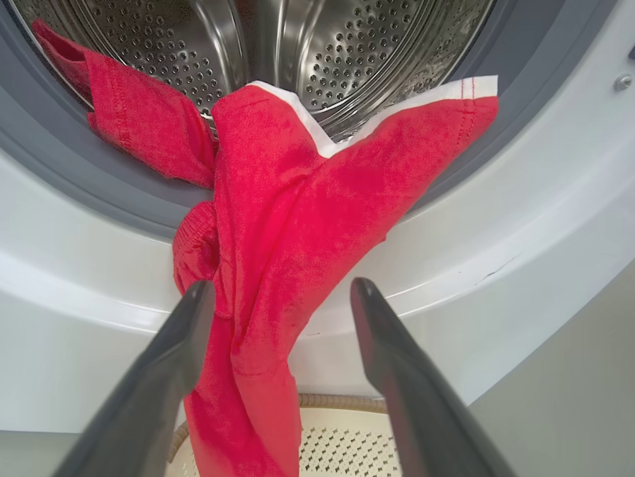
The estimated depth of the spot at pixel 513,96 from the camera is 21.6 centimeters.
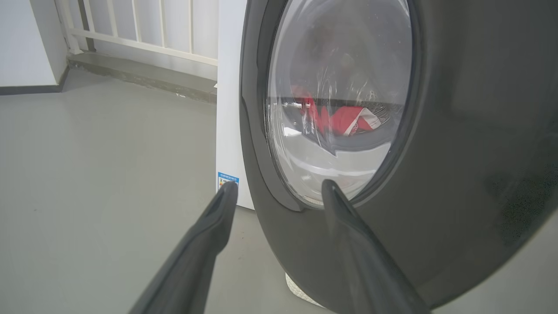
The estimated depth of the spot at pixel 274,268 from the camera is 52.5 centimeters.
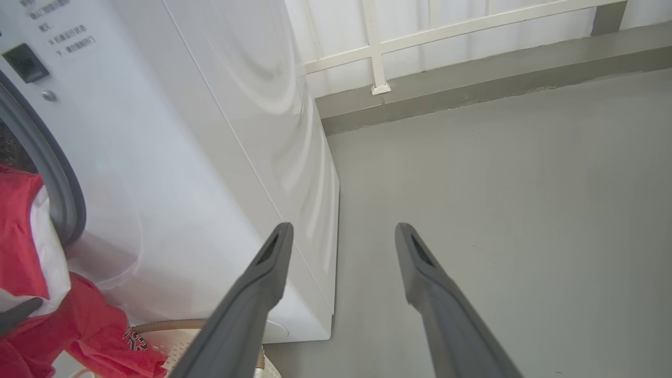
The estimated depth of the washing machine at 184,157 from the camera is 19.5 centimeters.
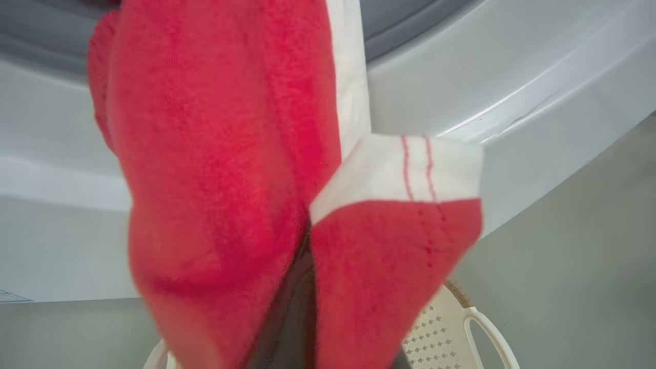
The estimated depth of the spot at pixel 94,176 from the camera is 18.9 centimeters.
